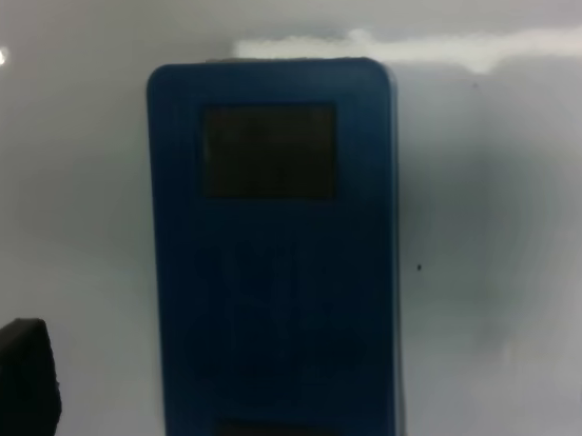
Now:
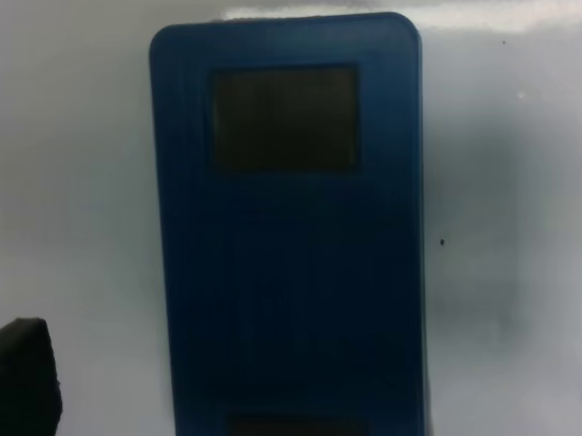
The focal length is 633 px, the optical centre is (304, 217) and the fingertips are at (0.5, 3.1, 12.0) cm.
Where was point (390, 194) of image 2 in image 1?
[363, 218]
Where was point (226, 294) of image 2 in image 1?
[210, 309]
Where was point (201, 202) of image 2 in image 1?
[190, 224]
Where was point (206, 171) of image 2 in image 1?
[194, 196]
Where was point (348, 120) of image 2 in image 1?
[327, 153]
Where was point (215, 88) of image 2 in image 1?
[205, 121]
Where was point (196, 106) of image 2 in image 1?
[187, 137]
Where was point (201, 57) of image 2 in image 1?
[193, 93]
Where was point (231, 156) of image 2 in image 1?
[218, 182]
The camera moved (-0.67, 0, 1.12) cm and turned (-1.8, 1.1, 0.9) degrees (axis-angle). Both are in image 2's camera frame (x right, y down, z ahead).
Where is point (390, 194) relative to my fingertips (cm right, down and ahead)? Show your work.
Match in image 1: (363, 218)
Lens distortion: small
Without the rotation = (363, 218) rotated by (1.8, -1.1, -0.9) degrees = (351, 197)
Parallax in x = 351 - 390 = -39 px
Pixels from centre = 351 - 304 = 47 px
Depth = (focal length * move right - pixels from centre * move ahead) / parallax = (633 * (-0.67) - 47 * 1.12) / (-39) = (-424.11 - 52.64) / (-39) = -476.75 / (-39) = 12.2 cm
Right of the camera = (x - centre x) * depth / focal length = (390 - 304) * 12.2 / 633 = 1.7 cm
Down from the camera = (y - centre y) * depth / focal length = (194 - 217) * 12.2 / 633 = -0.4 cm
Offset = (right, down, depth) - fingertips = (1.7, -0.4, 12.2) - (0.5, 3.1, 12.0) = (1.2, -3.5, 0.2) cm
Would the fingertips close on that exact spot? no
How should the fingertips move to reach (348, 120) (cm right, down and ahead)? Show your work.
Match in image 1: (327, 153)
Lens distortion: small
Without the rotation = (327, 153) rotated by (1.8, -1.1, -0.9) degrees = (314, 133)
Parallax in x = 314 - 348 = -34 px
Pixels from centre = 314 - 304 = 10 px
Depth = (focal length * move right - pixels from centre * move ahead) / parallax = (633 * (-0.67) - 10 * 1.12) / (-34) = (-424.11 - 11.2) / (-34) = -435.31 / (-34) = 12.8 cm
Right of the camera = (x - centre x) * depth / focal length = (348 - 304) * 12.8 / 633 = 0.9 cm
Down from the camera = (y - centre y) * depth / focal length = (120 - 217) * 12.8 / 633 = -2.0 cm
Offset = (right, down, depth) - fingertips = (0.9, -2.0, 12.8) - (0.5, 3.1, 12.0) = (0.4, -5.1, 0.8) cm
Would the fingertips close on that exact spot? no
